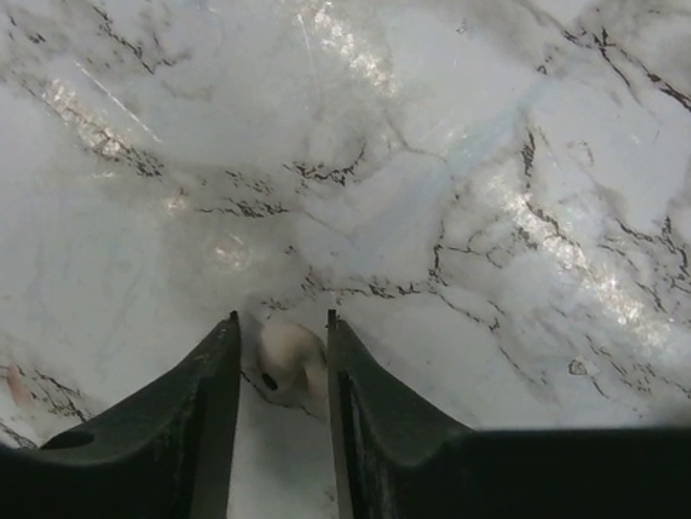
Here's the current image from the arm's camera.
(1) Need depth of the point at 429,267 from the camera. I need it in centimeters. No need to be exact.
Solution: Its depth is about 15 cm.
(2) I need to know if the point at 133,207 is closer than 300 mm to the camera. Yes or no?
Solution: Yes
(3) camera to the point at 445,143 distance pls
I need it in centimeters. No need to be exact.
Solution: The point at 445,143 sits about 14 cm away.
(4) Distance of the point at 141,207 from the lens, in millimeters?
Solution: It's 151 mm away.
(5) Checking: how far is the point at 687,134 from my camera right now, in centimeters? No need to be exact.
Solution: About 14 cm.
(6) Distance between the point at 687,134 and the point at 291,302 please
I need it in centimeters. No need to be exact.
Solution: Just about 11 cm.
